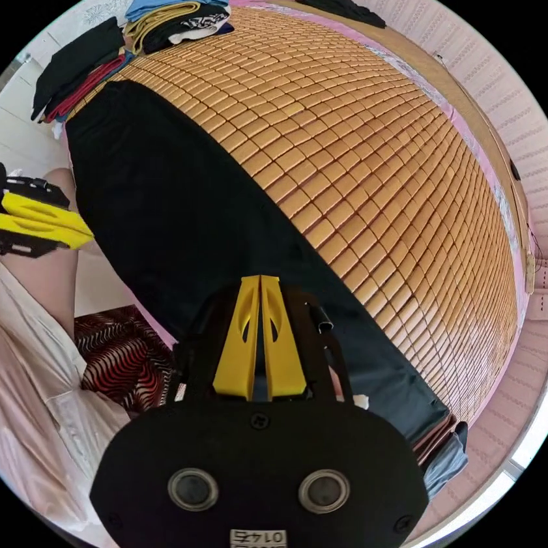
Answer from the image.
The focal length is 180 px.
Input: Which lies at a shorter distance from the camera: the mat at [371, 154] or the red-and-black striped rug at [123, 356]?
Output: the mat
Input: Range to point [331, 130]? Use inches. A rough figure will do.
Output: 9 in
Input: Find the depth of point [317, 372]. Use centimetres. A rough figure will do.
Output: 6 cm
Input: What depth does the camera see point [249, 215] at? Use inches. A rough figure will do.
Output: 9 in
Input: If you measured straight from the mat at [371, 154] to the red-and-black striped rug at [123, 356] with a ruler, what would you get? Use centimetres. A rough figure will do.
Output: 64 cm
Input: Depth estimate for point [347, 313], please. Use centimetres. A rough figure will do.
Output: 23 cm
